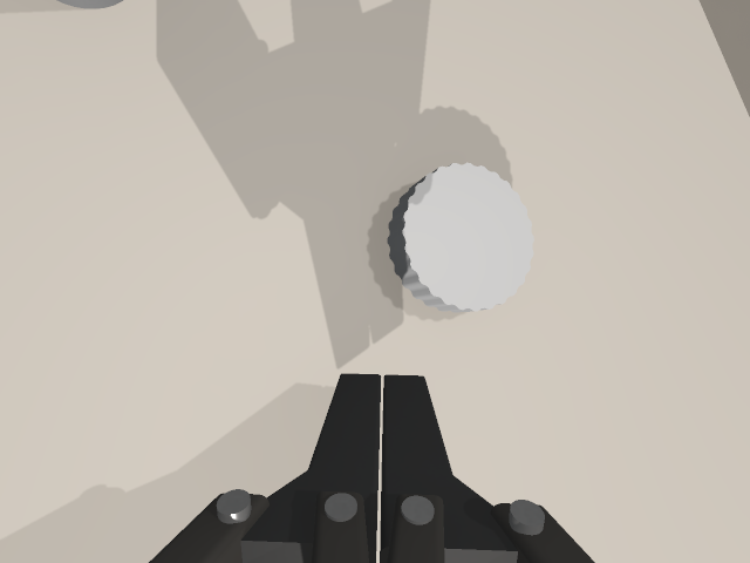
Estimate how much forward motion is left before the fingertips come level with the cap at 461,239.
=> 2.8cm
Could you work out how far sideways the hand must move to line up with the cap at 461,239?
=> right 2.2cm
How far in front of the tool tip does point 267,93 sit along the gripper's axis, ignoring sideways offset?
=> 3.6cm
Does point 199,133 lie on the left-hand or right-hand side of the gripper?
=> left
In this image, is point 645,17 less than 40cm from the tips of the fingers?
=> yep
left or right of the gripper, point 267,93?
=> left
